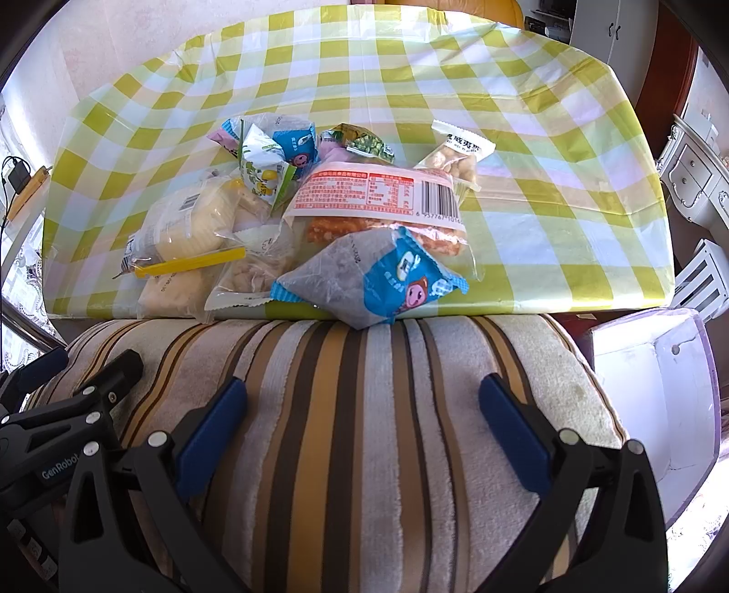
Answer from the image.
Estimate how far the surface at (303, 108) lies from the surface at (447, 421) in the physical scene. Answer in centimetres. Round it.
42 cm
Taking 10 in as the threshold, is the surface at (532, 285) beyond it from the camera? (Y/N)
N
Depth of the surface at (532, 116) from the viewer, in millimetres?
302 mm
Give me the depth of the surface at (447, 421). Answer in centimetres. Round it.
9 cm
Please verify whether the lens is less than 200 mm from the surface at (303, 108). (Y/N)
N
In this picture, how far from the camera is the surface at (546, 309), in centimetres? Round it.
18 cm
